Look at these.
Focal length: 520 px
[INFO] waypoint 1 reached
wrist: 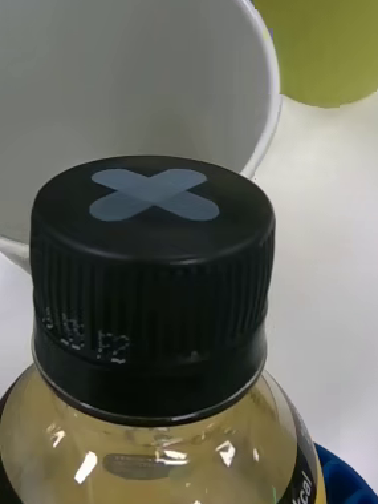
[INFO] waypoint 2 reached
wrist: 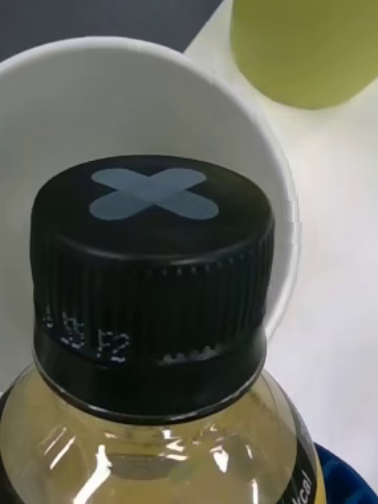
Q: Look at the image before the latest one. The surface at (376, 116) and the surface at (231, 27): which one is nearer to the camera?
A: The surface at (231, 27)
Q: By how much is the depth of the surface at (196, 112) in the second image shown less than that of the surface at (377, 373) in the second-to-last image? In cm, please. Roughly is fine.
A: 14 centimetres
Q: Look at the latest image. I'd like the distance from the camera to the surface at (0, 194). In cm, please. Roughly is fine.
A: 34 centimetres
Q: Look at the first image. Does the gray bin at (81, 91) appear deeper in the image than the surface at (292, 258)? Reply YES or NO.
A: NO
